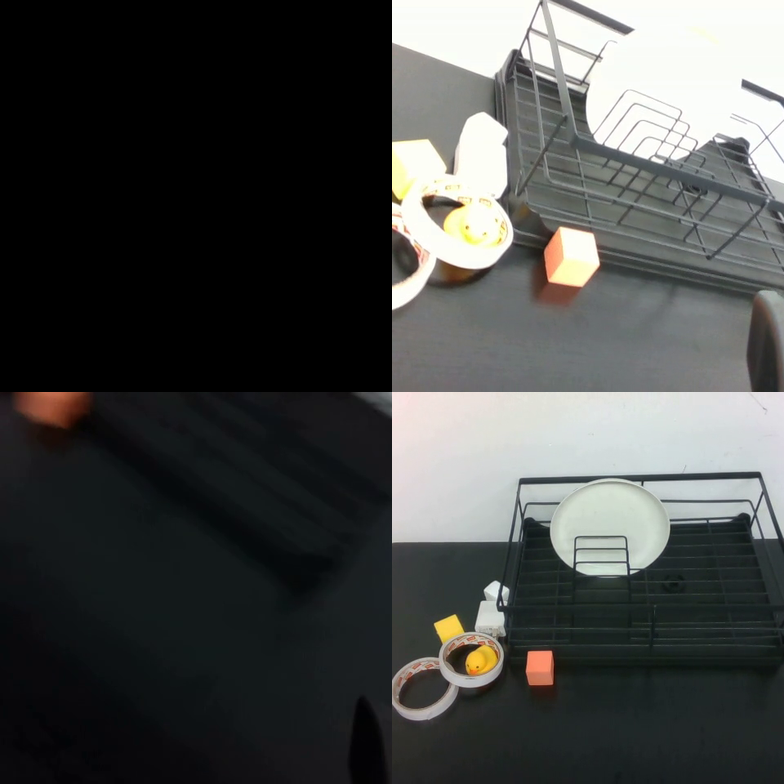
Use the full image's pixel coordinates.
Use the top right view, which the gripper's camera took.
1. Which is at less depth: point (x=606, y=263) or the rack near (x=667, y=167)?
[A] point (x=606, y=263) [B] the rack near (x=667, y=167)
B
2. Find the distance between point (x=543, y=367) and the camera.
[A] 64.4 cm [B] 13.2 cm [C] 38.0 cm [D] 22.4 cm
C
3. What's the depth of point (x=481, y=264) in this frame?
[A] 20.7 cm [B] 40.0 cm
B
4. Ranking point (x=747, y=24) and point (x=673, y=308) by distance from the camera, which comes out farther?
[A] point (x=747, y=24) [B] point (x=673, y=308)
A
